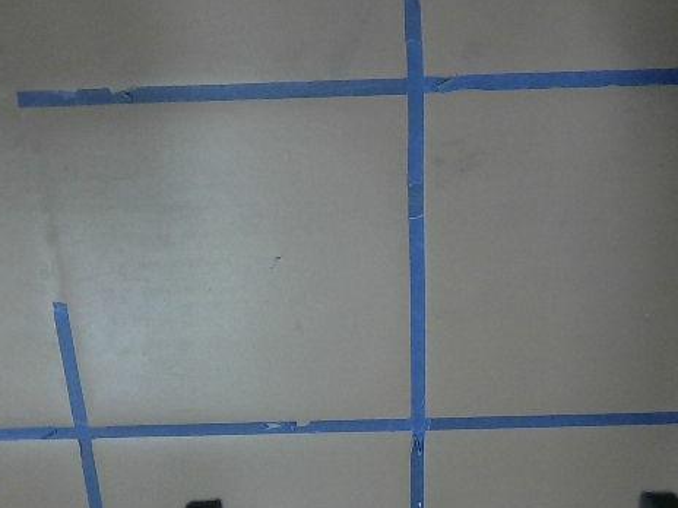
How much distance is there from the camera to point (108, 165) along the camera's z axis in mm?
449

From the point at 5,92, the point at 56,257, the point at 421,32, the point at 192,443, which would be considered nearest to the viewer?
the point at 421,32

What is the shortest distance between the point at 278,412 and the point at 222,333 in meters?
0.072

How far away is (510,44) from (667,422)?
0.292m

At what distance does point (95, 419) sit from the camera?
50.4 centimetres

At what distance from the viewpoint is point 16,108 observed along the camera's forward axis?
0.442 meters

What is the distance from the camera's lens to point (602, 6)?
1.321 feet

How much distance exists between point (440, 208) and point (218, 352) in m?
0.185

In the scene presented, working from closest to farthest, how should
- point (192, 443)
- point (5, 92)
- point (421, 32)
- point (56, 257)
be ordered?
point (421, 32) → point (5, 92) → point (56, 257) → point (192, 443)

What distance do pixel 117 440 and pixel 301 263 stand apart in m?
0.196

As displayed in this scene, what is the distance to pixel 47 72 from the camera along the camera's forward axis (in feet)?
1.425

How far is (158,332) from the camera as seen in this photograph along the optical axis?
481mm

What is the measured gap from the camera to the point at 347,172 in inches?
17.35

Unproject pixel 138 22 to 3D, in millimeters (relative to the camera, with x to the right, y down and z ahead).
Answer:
(-121, -140, 422)

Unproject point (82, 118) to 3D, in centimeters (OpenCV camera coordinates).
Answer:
(-16.2, -8.5, 44.1)

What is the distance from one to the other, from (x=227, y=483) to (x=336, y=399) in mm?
110

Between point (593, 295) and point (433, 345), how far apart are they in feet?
0.377

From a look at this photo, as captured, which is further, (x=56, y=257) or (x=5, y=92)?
(x=56, y=257)

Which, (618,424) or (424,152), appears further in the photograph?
(618,424)

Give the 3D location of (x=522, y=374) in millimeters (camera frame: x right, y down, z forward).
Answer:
(130, 86, 475)

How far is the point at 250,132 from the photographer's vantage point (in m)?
0.437

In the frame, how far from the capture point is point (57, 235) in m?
0.465

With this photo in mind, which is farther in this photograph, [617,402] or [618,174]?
[617,402]
